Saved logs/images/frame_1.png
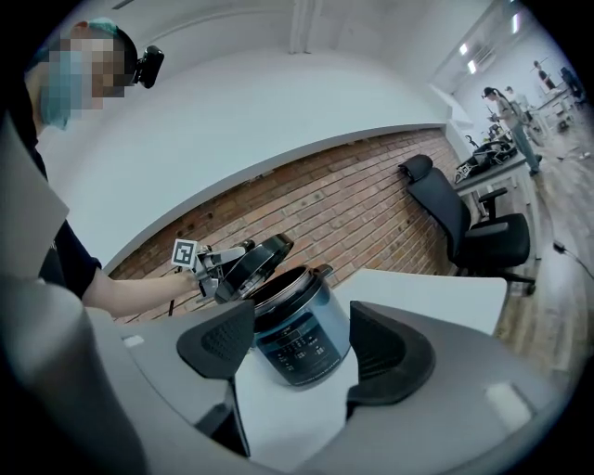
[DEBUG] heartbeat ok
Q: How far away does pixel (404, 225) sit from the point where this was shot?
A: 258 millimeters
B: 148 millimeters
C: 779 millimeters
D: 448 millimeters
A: C
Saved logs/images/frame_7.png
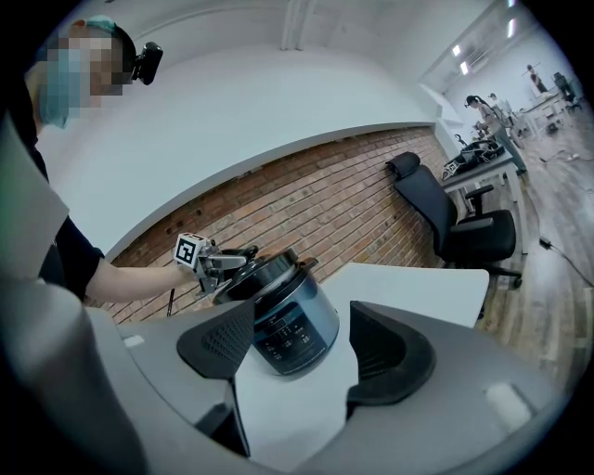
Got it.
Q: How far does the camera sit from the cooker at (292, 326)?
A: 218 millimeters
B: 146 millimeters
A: A
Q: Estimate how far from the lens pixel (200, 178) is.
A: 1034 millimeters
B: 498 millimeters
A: B
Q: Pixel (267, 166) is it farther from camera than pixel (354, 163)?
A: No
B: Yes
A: A
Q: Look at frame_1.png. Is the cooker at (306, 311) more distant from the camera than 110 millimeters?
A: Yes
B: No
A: A
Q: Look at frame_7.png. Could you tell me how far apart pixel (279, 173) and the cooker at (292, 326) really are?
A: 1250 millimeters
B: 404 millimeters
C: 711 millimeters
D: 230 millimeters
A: C
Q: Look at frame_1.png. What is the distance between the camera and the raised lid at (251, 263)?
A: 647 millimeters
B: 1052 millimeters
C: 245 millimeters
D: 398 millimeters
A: C
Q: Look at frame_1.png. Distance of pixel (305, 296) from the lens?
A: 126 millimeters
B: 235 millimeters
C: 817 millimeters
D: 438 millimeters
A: B
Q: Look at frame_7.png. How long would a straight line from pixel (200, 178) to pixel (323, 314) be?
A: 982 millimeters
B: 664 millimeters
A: B
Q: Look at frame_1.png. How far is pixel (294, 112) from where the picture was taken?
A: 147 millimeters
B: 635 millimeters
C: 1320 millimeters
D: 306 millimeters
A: B
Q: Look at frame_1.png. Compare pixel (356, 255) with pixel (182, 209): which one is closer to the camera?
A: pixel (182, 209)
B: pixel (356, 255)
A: A
